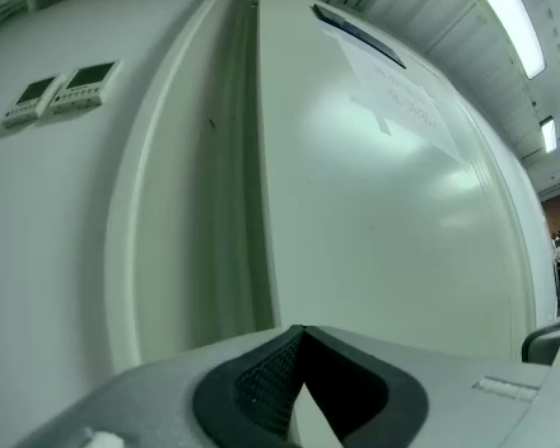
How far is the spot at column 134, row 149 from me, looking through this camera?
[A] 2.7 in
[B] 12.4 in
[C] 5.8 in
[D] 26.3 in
C

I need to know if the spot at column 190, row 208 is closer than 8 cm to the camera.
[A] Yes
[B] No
B

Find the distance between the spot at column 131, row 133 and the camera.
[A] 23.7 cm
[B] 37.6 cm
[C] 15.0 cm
C

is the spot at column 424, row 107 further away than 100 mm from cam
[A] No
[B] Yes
B

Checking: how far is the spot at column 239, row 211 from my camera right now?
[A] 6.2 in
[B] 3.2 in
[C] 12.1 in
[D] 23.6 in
A

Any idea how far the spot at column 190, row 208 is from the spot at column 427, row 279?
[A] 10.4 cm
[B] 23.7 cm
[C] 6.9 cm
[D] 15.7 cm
B

